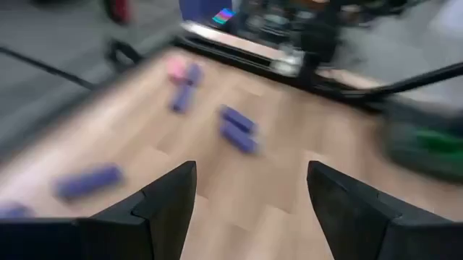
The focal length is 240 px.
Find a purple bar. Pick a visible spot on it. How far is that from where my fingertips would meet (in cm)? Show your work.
Where the fingertips would meet: at (254, 173), depth ≈ 11.0 cm
Purple bar: at (76, 186), depth ≈ 30.5 cm
Forward = object depth - fingertip depth = 30.5 - 11.0 = 19.5 cm
Right of the fingertips ≈ -21.6 cm
Down from the fingertips ≈ 5.3 cm
Straight-line distance = √(forward² + right² + down²) = √(19.5² + (-21.6)² + 5.3²) = 29.6 cm
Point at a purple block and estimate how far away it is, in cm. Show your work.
Position in the image: (235, 136)
Opposite edges: (222, 125), (255, 151)
Apparent span = √((255 - 222)² + (151 - 125)²) = 42 px
True span ≈ 7.8 cm
Depth = focal length × true span / apparent span = 240 × 7.8 / 42 = 44.6 cm
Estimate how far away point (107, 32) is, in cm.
256.0
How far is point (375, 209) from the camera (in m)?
0.064
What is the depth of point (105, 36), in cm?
247.3
